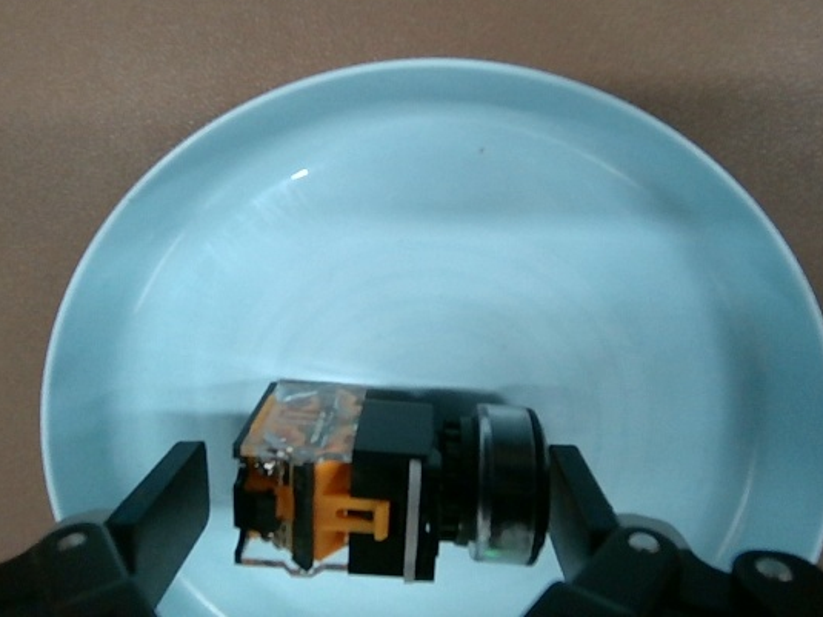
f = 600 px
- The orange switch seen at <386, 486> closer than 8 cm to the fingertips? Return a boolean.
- True
